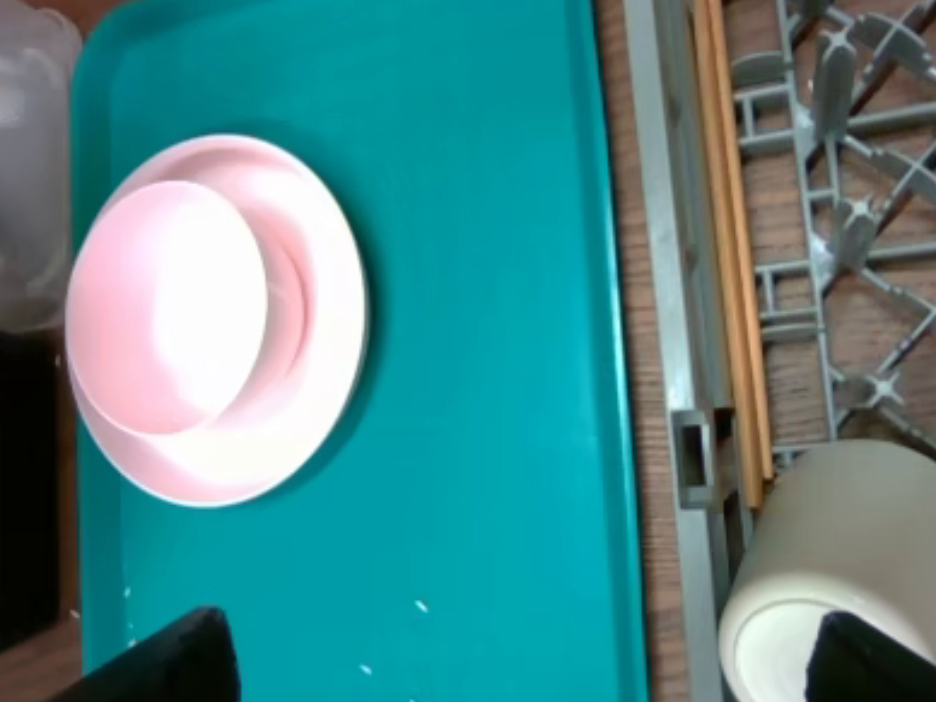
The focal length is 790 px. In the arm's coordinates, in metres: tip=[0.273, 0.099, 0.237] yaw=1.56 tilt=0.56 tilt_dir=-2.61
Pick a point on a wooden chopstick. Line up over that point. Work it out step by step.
Wooden chopstick: pixel (753, 474)
Where the gripper would land: (673, 506)
Error right in the picture: about 0.021 m
Error up in the picture: about 0.004 m
Picture right, in the arm's axes = (cos(yaw), sin(yaw)) = (cos(1.56), sin(1.56)) = (0.011, 1.000)
Picture up, in the arm's axes = (-sin(yaw), cos(yaw)) = (-1.000, 0.011)
Move = error right * picture right + error up * picture up = 0.021 * (0.011, 1.000) + 0.004 * (-1.000, 0.011) = (-0.004, 0.021) m
Target = tip + move = (0.273, 0.099) + (-0.004, 0.021) = (0.269, 0.120) m
Distance to move = sqrt((-0.004)^2 + 0.021^2) = 0.021 m
Lined up before moving (within 0.02 m)? 0.021 >= 0.02, so no
